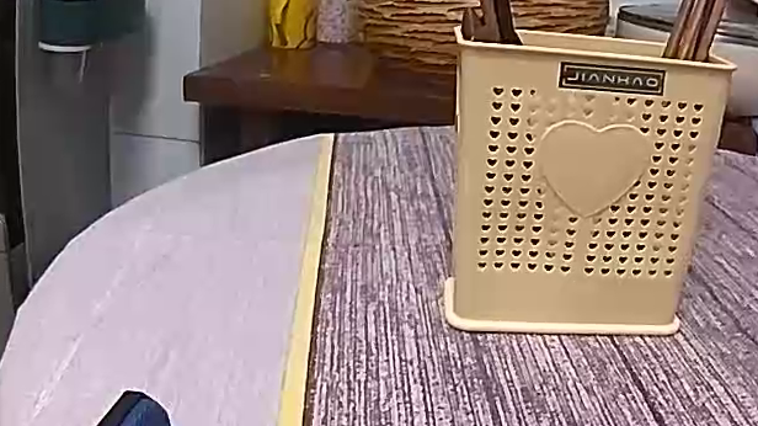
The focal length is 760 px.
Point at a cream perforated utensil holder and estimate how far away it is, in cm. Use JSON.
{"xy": [583, 139], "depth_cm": 37.4}
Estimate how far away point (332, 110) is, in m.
1.003
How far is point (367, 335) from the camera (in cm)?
38.9
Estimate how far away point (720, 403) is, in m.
0.349
